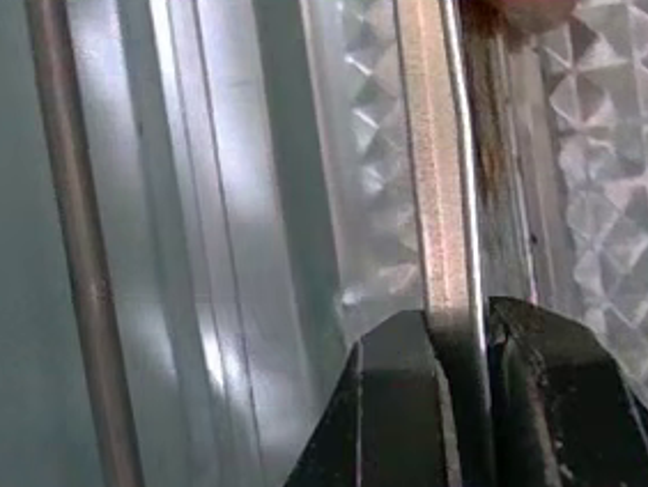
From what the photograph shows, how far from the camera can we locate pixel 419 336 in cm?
8.2

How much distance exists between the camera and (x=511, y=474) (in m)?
0.077

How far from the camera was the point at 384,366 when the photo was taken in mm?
78

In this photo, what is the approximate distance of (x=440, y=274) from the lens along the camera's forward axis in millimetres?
87

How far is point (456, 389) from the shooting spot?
0.084m

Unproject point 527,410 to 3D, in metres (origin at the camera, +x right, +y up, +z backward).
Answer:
(0.016, -0.013, -0.073)

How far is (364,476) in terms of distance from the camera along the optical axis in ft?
0.219

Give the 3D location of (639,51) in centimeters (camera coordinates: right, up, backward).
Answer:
(8.8, 5.3, -25.0)

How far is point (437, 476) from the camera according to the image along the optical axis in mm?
67

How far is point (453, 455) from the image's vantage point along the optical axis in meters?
0.069

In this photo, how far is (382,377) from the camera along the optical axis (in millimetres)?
76

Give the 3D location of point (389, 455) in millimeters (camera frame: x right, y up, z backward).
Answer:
(5, -16, -68)
